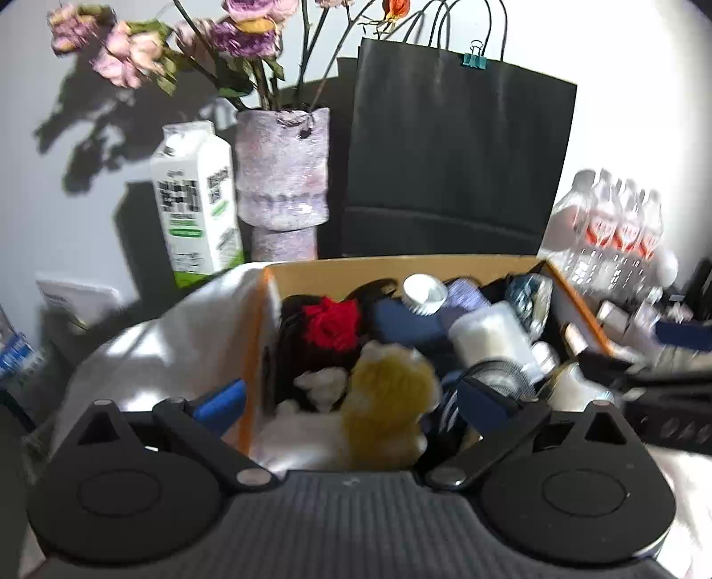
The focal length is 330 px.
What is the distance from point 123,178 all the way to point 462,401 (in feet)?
2.15

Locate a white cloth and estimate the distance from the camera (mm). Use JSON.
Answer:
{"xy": [169, 339], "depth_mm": 255}

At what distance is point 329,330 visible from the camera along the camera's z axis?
0.30 m

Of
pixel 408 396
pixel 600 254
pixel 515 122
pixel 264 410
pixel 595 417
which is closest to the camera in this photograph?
pixel 595 417

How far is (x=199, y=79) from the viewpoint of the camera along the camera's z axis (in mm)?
384

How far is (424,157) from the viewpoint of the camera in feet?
1.11

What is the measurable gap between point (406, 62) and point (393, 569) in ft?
1.26

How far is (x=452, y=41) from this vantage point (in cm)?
32.4

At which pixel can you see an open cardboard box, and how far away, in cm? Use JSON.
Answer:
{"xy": [399, 262], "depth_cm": 33.2}

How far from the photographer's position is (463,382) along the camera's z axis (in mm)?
130

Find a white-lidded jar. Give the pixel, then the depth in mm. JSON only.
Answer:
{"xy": [425, 290], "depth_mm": 304}

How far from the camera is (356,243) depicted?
40.1 centimetres

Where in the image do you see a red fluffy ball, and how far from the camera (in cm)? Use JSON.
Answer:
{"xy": [331, 327], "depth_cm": 29.9}

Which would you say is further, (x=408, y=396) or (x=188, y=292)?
(x=188, y=292)

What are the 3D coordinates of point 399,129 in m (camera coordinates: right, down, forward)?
(0.050, -0.182, 0.325)

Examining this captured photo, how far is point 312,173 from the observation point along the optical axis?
360mm

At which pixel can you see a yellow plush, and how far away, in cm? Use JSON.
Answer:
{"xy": [388, 392], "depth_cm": 19.5}

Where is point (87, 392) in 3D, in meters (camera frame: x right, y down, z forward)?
(-0.242, 0.086, 0.222)

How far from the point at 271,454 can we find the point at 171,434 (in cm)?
13.3

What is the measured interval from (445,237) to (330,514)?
375 millimetres

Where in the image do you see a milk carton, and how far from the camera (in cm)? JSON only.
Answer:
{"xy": [196, 200], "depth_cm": 32.4}

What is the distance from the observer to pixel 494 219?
1.193 feet

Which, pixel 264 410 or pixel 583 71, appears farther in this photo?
pixel 583 71
